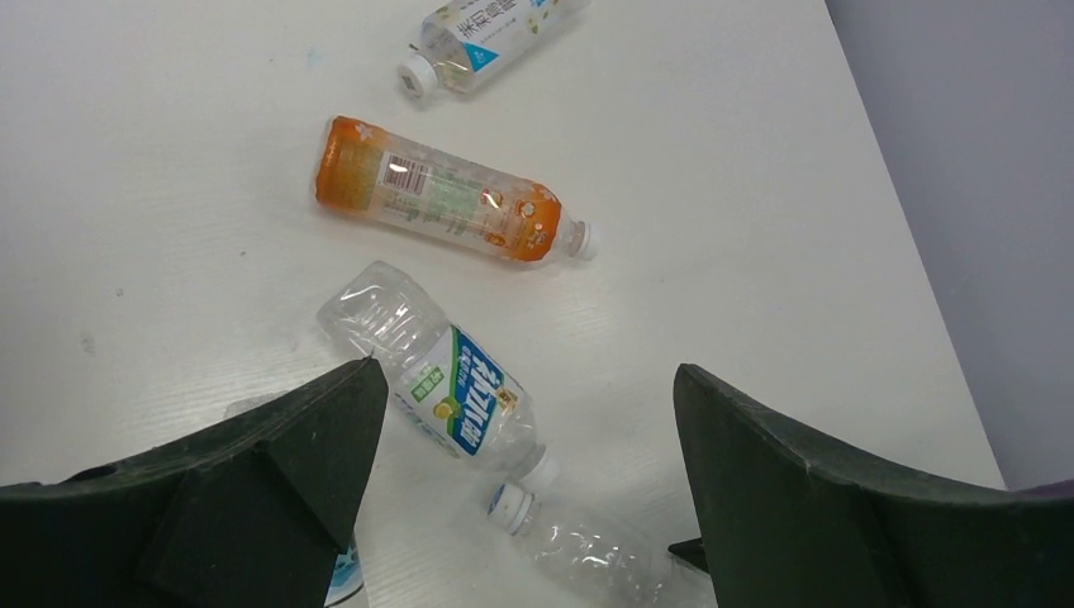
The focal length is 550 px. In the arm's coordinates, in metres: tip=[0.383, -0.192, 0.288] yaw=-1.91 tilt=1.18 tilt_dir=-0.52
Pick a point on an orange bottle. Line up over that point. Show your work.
Orange bottle: pixel (443, 203)
Spot straight below the gripper: (392, 420)
Offset right in the picture ~ 0.017 m
Offset up in the picture ~ 0.148 m
Picture right, in the arm's axes = (cos(yaw), sin(yaw)) = (cos(-1.91), sin(-1.91)) = (-0.333, -0.943)
Picture up, in the arm's axes = (-sin(yaw), cos(yaw)) = (0.943, -0.333)
Move = offset right * picture right + offset up * picture up = 0.017 * (-0.333, -0.943) + 0.148 * (0.943, -0.333) = (0.134, -0.065) m
New position = tip + move = (0.383, -0.192) + (0.134, -0.065) = (0.517, -0.257) m
Length of the move = sqrt(0.134**2 + (-0.065)**2) = 0.149 m
Already lined up (within 0.02 m)? 0.149 >= 0.02, so no
